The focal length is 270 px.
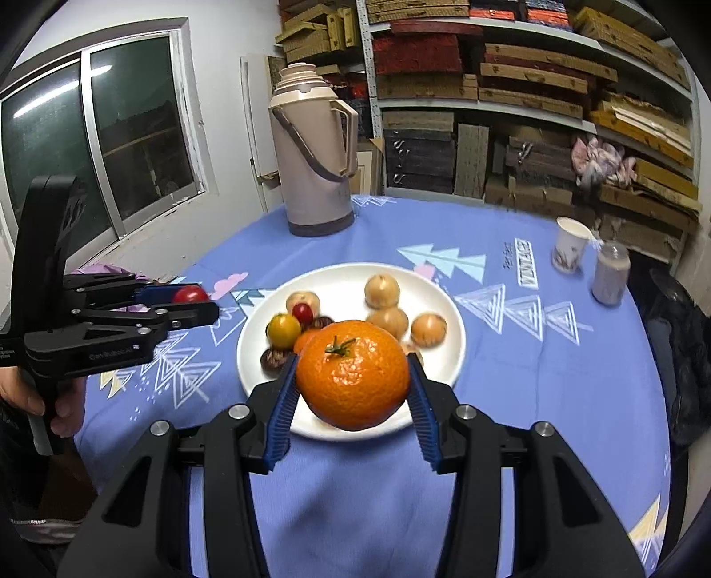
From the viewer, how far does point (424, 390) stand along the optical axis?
88mm

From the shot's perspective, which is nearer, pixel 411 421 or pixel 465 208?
pixel 411 421

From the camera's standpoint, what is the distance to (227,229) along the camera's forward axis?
4.780 ft

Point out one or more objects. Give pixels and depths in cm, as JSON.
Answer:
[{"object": "plate", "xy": [449, 320], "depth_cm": 30.0}, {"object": "orange tangerine", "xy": [352, 375], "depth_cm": 9.0}]

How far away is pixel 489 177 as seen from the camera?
4.378 ft

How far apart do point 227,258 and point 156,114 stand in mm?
1216

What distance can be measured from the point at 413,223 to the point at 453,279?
0.21m

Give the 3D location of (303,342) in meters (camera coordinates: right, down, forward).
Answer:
(-0.048, 0.050, 0.270)

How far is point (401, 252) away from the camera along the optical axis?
1.602ft

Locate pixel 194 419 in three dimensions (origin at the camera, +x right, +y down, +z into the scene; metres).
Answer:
(-0.179, 0.145, 0.249)

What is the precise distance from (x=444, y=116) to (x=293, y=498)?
149.5 cm

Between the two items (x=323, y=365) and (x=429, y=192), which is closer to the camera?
(x=323, y=365)

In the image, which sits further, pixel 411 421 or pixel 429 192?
pixel 429 192

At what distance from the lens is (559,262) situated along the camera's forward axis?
1.265 ft

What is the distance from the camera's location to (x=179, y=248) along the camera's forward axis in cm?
122.2

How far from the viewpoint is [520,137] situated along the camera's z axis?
98.3cm

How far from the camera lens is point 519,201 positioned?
43.70 inches

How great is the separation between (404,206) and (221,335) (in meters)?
0.52
